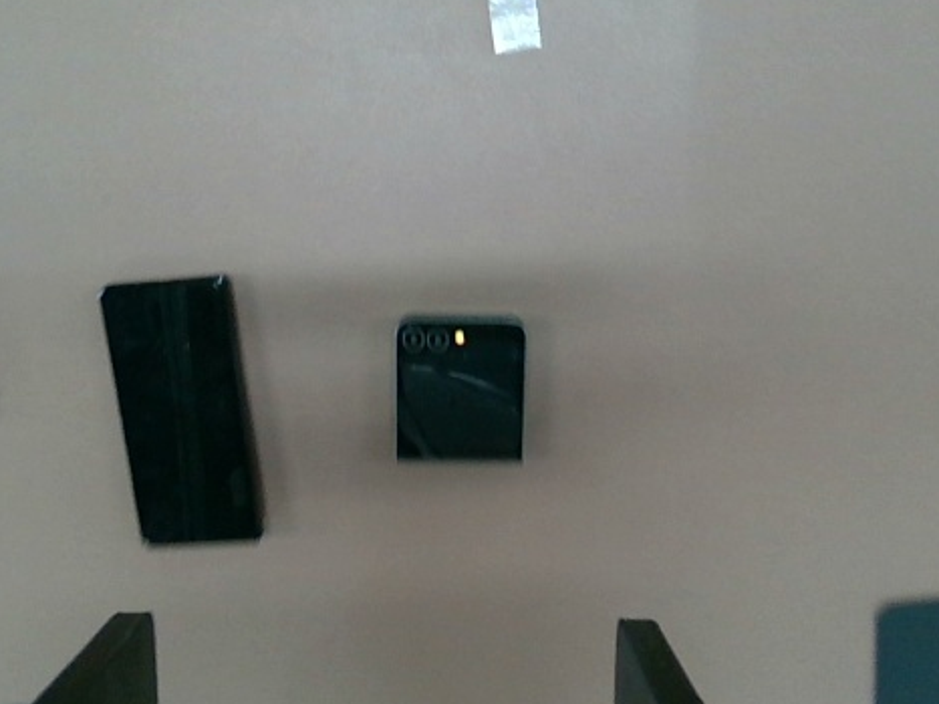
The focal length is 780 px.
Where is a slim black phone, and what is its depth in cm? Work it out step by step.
Pixel: (170, 329)
Opposite edges: (164, 281), (202, 541)
Size in pixels = sqrt((202 - 164)^2 + (541 - 281)^2) = 263 px
Actual size ≈ 15.2 cm
Depth = focal length * actual size / size in pixels = 780 * 15.2 / 263 = 45.1 cm
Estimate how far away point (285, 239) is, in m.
0.427
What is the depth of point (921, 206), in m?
0.419
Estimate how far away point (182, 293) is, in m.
0.423
